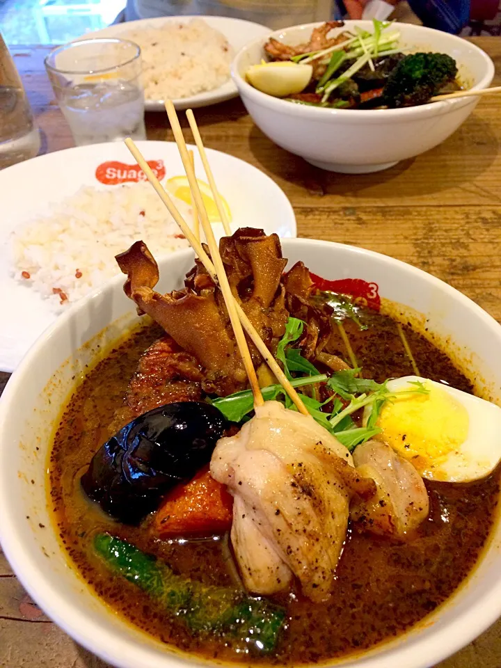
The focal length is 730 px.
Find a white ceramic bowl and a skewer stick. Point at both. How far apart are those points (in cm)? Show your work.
White ceramic bowl: pixel (363, 125), depth ≈ 45.2 cm
Skewer stick: pixel (216, 255), depth ≈ 27.8 cm
Gap across the image ≈ 12.9 cm
Depth gap = 45.2 - 27.8 = 17.4 cm
Distance = sqrt(gap across the image^2 + depth gap^2) = sqrt(12.9^2 + 17.4^2) = 21.7 cm
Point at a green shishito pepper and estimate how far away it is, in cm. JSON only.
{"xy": [195, 598], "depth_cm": 25.9}
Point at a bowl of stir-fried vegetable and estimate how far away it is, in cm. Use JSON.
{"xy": [359, 90], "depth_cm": 53.4}
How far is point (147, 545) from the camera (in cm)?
27.3
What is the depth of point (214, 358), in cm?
30.6
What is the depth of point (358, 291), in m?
0.360
